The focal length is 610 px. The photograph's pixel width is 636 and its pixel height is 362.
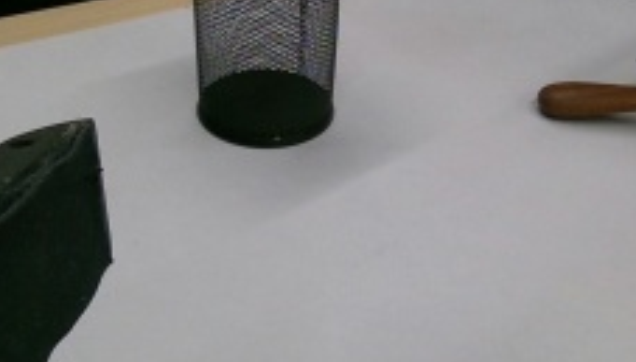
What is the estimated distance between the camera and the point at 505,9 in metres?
0.537

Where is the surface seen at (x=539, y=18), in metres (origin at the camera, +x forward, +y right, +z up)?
(0.526, 0.199, 0.146)

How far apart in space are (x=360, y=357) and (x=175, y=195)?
0.129 m

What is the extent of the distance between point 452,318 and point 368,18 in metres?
0.313

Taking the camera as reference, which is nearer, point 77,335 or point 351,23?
point 77,335

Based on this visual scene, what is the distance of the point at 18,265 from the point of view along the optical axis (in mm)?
74

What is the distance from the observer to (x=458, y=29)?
49.6 cm

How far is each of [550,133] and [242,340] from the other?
0.239m

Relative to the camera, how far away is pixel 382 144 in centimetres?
35.7

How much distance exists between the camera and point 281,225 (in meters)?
0.298

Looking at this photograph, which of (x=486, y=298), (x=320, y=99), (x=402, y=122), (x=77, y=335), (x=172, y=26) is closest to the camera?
(x=77, y=335)

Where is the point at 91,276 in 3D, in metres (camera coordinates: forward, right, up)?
(0.091, -0.033, -0.014)

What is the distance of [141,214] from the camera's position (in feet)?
0.983

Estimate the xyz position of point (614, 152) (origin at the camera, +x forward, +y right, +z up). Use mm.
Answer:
(363, 183, 17)

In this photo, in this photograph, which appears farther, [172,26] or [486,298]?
[172,26]

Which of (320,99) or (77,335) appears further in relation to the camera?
(320,99)

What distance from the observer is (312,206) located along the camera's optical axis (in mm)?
310

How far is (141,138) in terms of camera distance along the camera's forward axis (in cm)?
35.0

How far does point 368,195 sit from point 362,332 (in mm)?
88

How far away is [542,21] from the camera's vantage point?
523mm

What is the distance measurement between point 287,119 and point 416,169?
0.077 metres

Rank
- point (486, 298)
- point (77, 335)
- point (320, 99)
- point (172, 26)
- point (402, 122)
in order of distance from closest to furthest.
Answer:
point (77, 335) → point (486, 298) → point (320, 99) → point (402, 122) → point (172, 26)

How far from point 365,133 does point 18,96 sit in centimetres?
21.2
